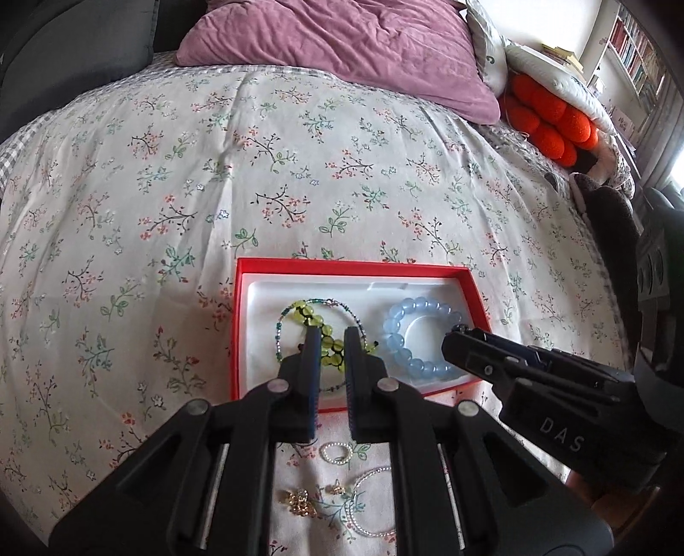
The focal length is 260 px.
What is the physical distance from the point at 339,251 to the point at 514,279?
0.767ft

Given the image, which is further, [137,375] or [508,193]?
[508,193]

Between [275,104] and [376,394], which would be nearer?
[376,394]

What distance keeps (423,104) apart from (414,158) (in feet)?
0.765

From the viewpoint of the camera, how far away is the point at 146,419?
124mm

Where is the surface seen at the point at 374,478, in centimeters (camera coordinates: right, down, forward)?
(3.2, 15.3, 14.5)

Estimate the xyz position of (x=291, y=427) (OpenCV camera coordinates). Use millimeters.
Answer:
(-11, 45, 64)

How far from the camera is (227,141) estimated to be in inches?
10.49

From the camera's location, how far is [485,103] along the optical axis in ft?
1.665

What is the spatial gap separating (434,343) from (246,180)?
231 millimetres

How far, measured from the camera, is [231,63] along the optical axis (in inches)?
15.24

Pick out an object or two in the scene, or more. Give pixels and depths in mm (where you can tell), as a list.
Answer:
- gold filigree earring (299, 501)
- mauve crumpled pillow (342, 47): 403 mm
- small pearl ring (336, 452)
- floral-print bedspread (299, 171): 277 mm

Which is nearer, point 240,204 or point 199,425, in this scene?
point 199,425

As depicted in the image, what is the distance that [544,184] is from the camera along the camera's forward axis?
387 millimetres

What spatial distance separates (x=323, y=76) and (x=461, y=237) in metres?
0.365

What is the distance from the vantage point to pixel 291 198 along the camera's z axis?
0.252 meters

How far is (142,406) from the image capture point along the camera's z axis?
0.128 meters

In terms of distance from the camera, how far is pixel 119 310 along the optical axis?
15.6cm
